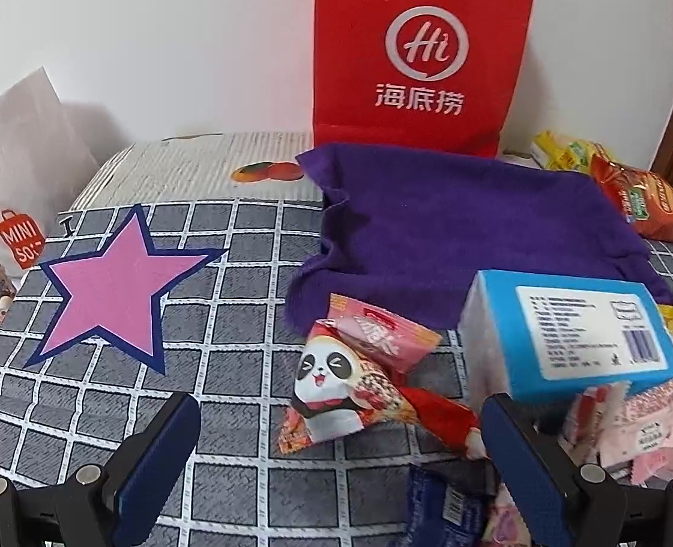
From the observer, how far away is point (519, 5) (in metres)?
0.272

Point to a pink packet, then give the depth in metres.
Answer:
(389,337), 0.187 metres

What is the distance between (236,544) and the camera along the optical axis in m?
0.144

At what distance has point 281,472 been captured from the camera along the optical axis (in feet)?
0.576

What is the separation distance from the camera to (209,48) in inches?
15.80

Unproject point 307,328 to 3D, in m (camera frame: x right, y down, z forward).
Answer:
(-0.019, 0.036, 0.242)

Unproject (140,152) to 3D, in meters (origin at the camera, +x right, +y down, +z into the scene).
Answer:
(-0.269, -0.169, 0.439)

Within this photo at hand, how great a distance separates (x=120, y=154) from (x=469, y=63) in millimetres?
464

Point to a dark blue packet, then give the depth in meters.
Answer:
[438, 525], 0.141 meters

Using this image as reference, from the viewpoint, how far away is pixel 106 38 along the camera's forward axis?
358mm

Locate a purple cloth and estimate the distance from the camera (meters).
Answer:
[456, 232], 0.331 meters

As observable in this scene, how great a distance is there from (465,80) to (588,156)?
231 millimetres

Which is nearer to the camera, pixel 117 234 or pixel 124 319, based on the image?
pixel 124 319

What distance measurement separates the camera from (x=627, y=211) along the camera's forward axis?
345mm

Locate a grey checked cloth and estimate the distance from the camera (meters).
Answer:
(240, 489), 0.167 meters

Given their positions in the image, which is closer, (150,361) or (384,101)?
(150,361)

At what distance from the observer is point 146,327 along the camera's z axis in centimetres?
23.9

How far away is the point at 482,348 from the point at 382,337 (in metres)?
0.064

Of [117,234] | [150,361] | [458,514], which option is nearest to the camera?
[458,514]

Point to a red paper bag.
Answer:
(422, 39)

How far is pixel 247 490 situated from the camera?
167 millimetres

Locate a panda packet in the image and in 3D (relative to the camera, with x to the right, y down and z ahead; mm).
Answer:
(341, 388), at (2, 56, 173)

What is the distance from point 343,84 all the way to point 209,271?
23.4 centimetres
